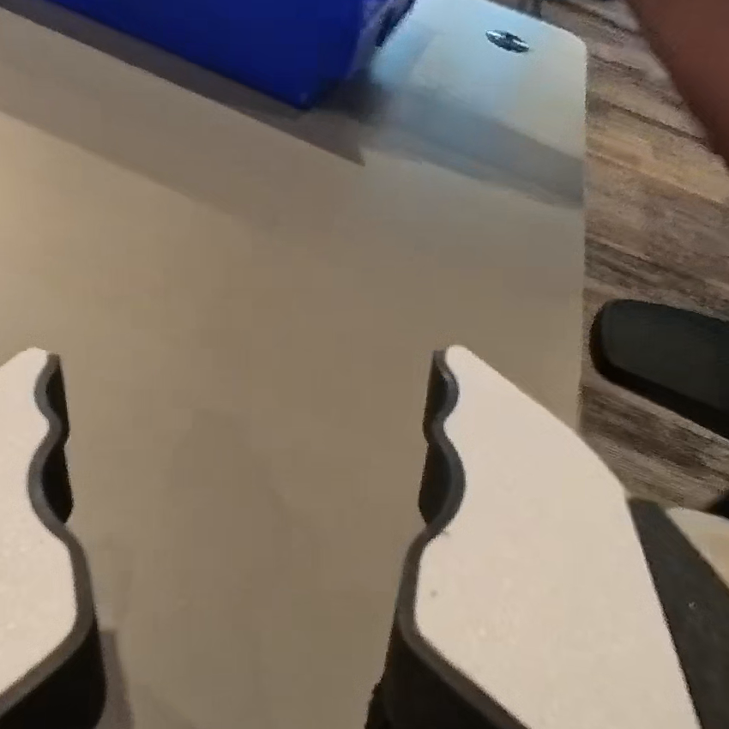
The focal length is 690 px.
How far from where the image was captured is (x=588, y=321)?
1.66 metres

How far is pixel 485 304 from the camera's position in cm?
32.5

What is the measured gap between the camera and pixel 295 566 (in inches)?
7.95

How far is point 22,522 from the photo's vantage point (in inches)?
3.07

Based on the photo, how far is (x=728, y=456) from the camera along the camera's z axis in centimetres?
153.2

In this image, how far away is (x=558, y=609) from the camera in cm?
7.7

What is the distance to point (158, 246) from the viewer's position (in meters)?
0.28

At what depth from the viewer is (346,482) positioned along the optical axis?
0.23 m

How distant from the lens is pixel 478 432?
0.10 m
